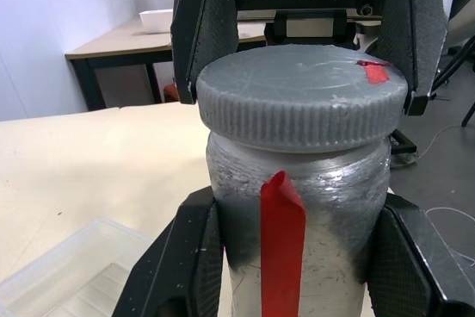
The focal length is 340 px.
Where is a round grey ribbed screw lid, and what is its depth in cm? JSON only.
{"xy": [300, 99], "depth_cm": 6.1}
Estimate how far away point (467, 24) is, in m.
0.274
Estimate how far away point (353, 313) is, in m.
0.091
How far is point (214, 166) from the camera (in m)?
0.078
